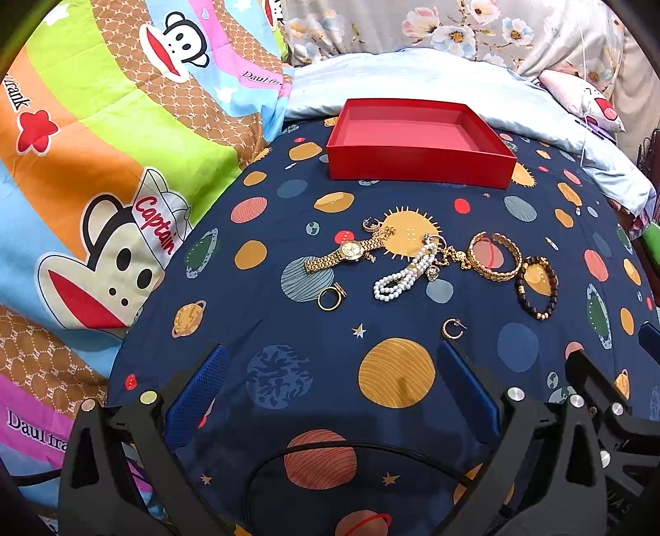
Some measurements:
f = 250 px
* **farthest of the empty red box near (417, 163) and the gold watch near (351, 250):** empty red box
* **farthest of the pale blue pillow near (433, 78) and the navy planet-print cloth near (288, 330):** pale blue pillow
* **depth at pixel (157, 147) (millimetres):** 248
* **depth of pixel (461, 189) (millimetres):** 269
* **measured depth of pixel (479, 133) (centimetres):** 32.7
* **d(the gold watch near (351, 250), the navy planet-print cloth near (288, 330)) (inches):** 3.5
